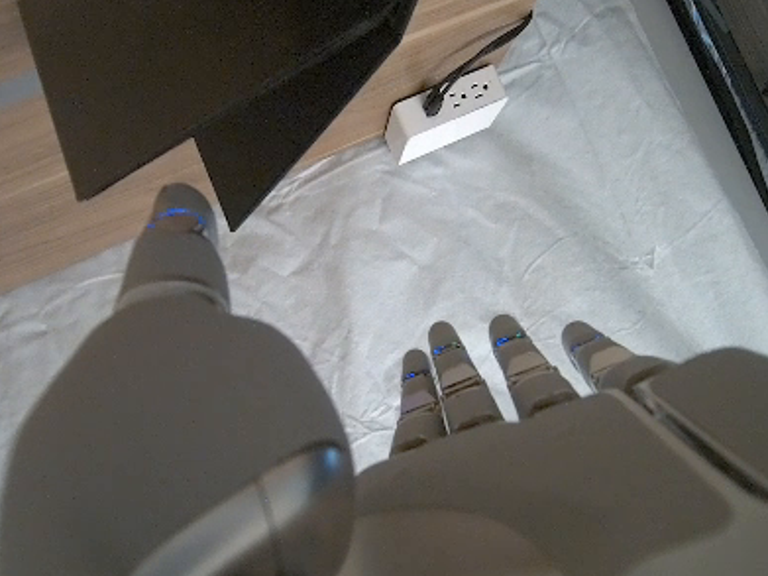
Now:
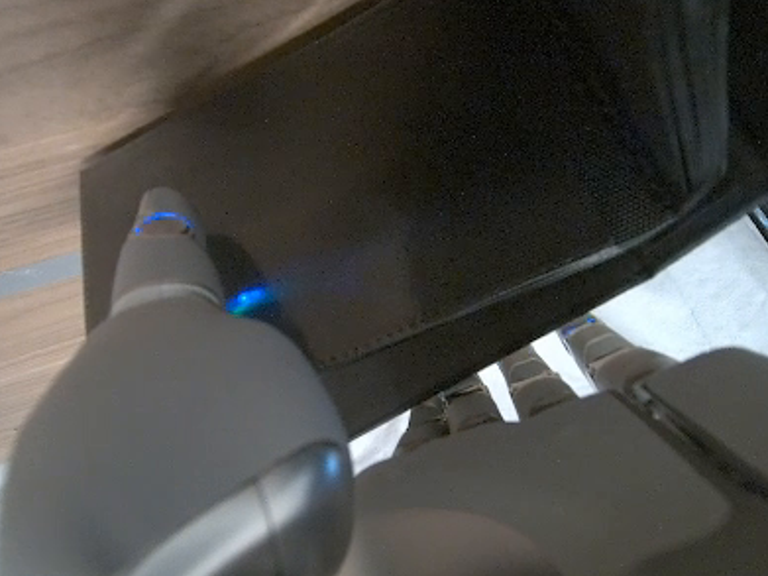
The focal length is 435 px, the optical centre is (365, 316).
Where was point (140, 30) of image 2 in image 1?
out of view
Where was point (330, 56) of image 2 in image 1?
out of view
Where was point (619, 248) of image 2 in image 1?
[367, 22]
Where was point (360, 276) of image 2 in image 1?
[215, 55]
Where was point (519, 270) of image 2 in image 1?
[310, 42]
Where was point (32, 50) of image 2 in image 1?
out of view
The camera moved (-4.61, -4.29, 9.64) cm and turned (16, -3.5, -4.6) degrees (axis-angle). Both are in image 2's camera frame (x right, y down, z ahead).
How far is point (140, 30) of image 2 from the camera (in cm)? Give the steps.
Match in image 1: out of view, so can't triangulate
Depth ≈ 14.2 cm
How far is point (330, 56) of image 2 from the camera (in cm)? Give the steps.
Match in image 1: out of view, so can't triangulate
Depth ≈ 15.0 cm
